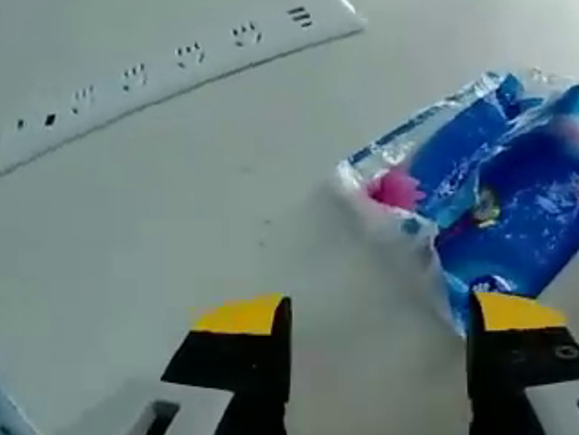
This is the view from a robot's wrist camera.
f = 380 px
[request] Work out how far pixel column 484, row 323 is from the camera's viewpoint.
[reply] approx. 9.2 centimeters
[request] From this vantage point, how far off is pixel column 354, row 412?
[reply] approx. 13.9 centimeters
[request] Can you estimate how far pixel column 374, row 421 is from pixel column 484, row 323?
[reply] approx. 7.2 centimeters
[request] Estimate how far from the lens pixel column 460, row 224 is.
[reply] approx. 15.4 centimeters
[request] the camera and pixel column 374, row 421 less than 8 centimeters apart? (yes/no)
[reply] no
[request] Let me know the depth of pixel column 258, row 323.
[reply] approx. 10.1 centimeters
